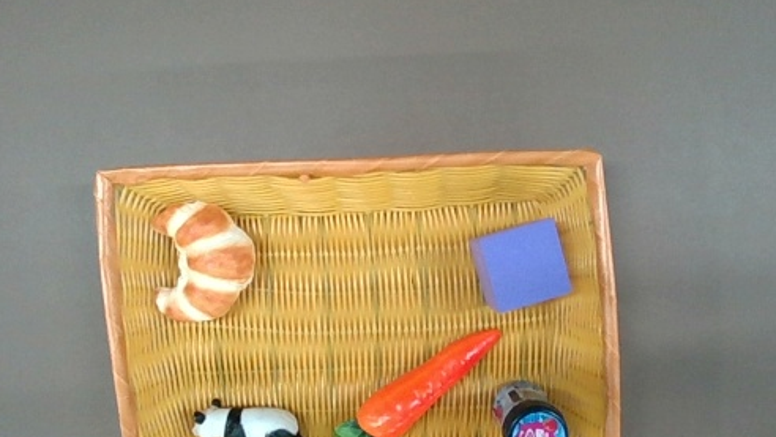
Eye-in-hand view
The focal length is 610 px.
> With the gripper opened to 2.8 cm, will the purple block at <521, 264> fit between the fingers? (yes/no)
No.
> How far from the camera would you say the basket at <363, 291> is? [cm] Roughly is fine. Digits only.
54
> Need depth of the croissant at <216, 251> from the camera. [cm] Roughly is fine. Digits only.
48
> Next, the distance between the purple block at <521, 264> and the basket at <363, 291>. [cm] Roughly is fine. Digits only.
14
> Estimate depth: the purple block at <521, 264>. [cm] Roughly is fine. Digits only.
47
